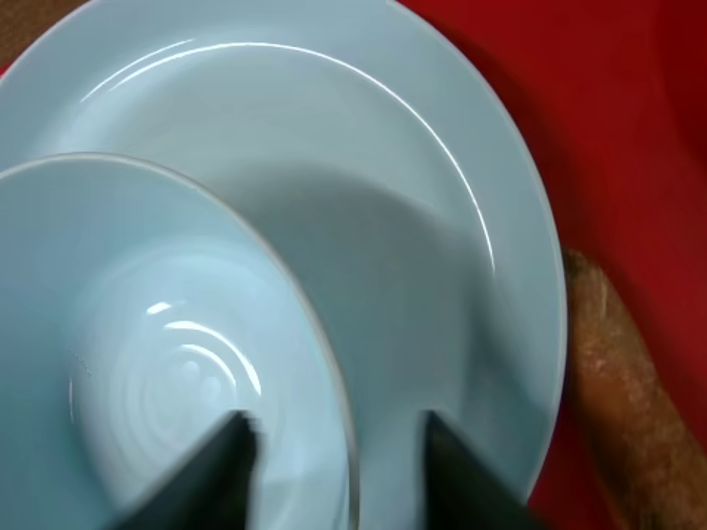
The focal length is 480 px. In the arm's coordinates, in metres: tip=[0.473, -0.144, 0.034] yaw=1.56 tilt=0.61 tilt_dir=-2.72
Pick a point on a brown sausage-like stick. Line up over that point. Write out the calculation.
Brown sausage-like stick: at (665, 486)
Going straight down, the gripper lands at: (368, 408)
Offset right in the image ~ 0.063 m
Offset up in the image ~ -0.009 m
Image right, in the arm's axes = (cos(yaw), sin(yaw)) = (cos(1.56), sin(1.56)) = (0.011, 1.000)
Image up, in the arm's axes = (-sin(yaw), cos(yaw)) = (-1.000, 0.011)
Move = offset right * image right + offset up * image up = 0.063 * (0.011, 1.000) + (-0.009) * (-1.000, 0.011) = (0.010, 0.063) m
Target = tip + move = (0.473, -0.144) + (0.010, 0.063) = (0.483, -0.081) m
Length of the move = sqrt(0.010**2 + 0.063**2) = 0.064 m
Already lined up (within 0.02 m)? 0.064 >= 0.02, so no
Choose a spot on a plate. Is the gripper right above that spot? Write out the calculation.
Plate: at (317, 89)
Going straight down, the gripper lands at: (368, 408)
Offset right in the image ~ -0.014 m
Offset up in the image ~ 0.086 m
Image right, in the arm's axes = (cos(yaw), sin(yaw)) = (cos(1.56), sin(1.56)) = (0.011, 1.000)
Image up, in the arm's axes = (-sin(yaw), cos(yaw)) = (-1.000, 0.011)
Move = offset right * image right + offset up * image up = -0.014 * (0.011, 1.000) + 0.086 * (-1.000, 0.011) = (-0.086, -0.013) m
Target = tip + move = (0.473, -0.144) + (-0.086, -0.013) = (0.387, -0.157) m
Length of the move = sqrt((-0.086)**2 + (-0.013)**2) = 0.087 m
Lined up (within 0.02 m)? 0.087 >= 0.02, so no
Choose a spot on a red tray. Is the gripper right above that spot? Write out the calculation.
Red tray: at (681, 205)
Going straight down, the gripper lands at: (368, 408)
Offset right in the image ~ 0.074 m
Offset up in the image ~ 0.051 m
Image right, in the arm's axes = (cos(yaw), sin(yaw)) = (cos(1.56), sin(1.56)) = (0.011, 1.000)
Image up, in the arm's axes = (-sin(yaw), cos(yaw)) = (-1.000, 0.011)
Move = offset right * image right + offset up * image up = 0.074 * (0.011, 1.000) + 0.051 * (-1.000, 0.011) = (-0.050, 0.075) m
Target = tip + move = (0.473, -0.144) + (-0.050, 0.075) = (0.423, -0.069) m
Length of the move = sqrt((-0.050)**2 + 0.075**2) = 0.090 m
Lined up (within 0.02 m)? 0.090 >= 0.02, so no
